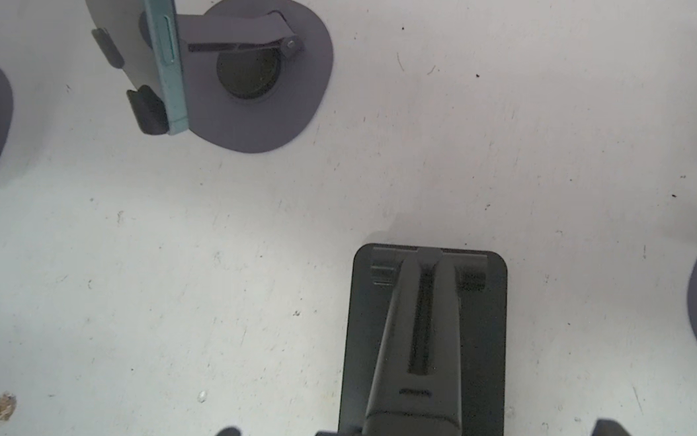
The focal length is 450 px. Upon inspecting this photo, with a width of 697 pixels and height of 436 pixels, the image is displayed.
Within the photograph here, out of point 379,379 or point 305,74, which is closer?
point 379,379

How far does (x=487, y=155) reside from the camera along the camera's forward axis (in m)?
0.209

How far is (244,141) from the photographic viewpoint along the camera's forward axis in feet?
0.760

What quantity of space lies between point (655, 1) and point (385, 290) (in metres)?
0.196

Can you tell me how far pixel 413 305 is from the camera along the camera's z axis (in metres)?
0.160

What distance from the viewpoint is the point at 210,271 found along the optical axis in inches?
8.80

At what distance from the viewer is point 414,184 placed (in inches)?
8.39

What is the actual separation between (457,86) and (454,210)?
0.061m

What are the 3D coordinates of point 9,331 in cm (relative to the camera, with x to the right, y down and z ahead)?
(-15.9, 5.1, 23.7)

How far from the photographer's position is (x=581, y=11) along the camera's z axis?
214 millimetres

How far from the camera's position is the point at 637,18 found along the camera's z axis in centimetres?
20.8

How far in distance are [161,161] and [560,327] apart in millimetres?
208

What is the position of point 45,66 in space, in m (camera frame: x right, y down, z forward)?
(-0.161, -0.077, 0.263)

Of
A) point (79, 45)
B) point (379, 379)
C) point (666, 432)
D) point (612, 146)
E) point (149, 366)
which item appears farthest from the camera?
point (79, 45)

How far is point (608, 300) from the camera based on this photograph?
187mm

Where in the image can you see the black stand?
[424, 337]

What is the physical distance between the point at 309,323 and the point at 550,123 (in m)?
0.147

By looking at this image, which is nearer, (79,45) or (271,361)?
(271,361)
